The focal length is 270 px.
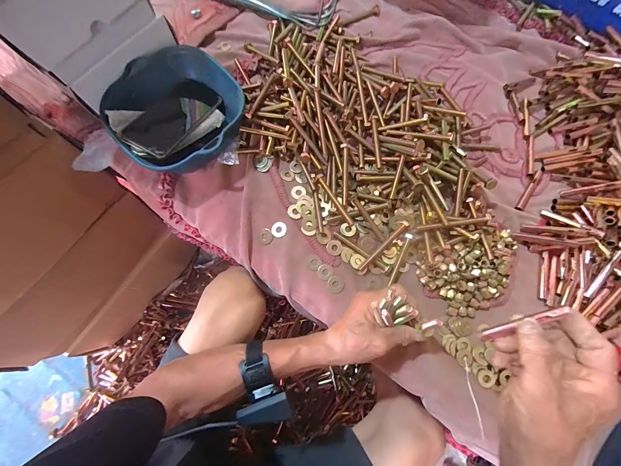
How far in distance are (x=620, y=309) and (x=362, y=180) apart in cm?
43.5

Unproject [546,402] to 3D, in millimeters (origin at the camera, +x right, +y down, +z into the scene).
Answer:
(205, 147, 233)

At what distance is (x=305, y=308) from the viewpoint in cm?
41.7

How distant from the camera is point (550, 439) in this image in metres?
0.228

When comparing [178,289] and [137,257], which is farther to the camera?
[178,289]

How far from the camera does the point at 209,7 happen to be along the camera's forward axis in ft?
1.817

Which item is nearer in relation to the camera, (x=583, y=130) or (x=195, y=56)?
(x=195, y=56)

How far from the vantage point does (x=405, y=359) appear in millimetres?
392

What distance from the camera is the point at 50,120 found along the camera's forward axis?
0.439 metres

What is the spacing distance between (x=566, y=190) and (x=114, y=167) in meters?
0.774

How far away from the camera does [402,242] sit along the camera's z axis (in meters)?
0.424

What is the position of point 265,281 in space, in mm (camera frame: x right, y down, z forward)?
(-71, 76, 425)

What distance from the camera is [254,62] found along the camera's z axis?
494 millimetres

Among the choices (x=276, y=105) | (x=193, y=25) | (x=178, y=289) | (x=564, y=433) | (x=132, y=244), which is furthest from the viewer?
(x=178, y=289)

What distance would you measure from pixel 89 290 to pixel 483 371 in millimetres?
735

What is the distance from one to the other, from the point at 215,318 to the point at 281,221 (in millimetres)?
175

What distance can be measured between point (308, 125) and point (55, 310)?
58.7 centimetres

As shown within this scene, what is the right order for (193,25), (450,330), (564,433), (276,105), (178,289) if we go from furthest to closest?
1. (178,289)
2. (193,25)
3. (276,105)
4. (450,330)
5. (564,433)

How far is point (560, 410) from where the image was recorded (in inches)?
8.98

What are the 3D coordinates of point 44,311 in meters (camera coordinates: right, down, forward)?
(-0.485, 0.144, 0.492)

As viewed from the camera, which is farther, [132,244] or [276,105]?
[132,244]

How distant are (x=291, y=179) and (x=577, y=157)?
1.655ft

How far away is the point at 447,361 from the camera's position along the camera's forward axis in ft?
1.303
